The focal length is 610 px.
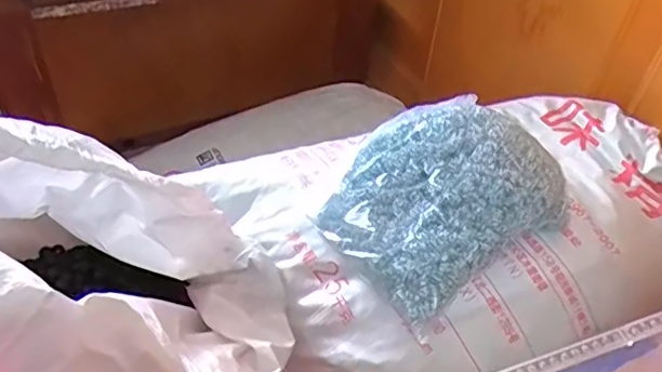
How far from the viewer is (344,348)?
53.6 centimetres

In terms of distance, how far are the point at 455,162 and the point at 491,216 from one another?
0.203ft

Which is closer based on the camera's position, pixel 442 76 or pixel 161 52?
pixel 161 52

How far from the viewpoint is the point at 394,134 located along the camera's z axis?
0.60 m

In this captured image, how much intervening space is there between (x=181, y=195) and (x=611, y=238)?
0.45 m

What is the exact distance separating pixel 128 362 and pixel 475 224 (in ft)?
1.00

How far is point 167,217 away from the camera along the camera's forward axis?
1.899 ft

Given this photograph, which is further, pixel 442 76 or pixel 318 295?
pixel 442 76

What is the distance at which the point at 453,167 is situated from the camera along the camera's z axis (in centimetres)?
56.3

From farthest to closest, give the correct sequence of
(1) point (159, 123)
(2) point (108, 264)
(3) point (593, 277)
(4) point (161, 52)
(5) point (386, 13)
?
(5) point (386, 13)
(1) point (159, 123)
(4) point (161, 52)
(2) point (108, 264)
(3) point (593, 277)

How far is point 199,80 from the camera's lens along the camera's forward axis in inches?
41.62

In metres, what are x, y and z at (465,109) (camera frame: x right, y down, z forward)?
(0.139, -0.079, 0.623)

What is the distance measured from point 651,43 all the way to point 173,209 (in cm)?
60.4

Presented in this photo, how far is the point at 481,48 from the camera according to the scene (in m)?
1.07

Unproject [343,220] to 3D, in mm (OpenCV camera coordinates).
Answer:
(12, 32, 565)

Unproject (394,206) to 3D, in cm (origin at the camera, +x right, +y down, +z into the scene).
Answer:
(5.8, 1.8, 55.6)

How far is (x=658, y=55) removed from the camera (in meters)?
0.74

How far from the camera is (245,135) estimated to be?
3.210 ft

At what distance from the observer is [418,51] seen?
4.020 feet

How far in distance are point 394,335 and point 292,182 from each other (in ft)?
0.63

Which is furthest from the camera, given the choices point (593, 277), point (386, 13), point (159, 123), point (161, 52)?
point (386, 13)

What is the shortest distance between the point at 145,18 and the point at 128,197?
44.3cm

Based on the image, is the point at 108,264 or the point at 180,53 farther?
the point at 180,53
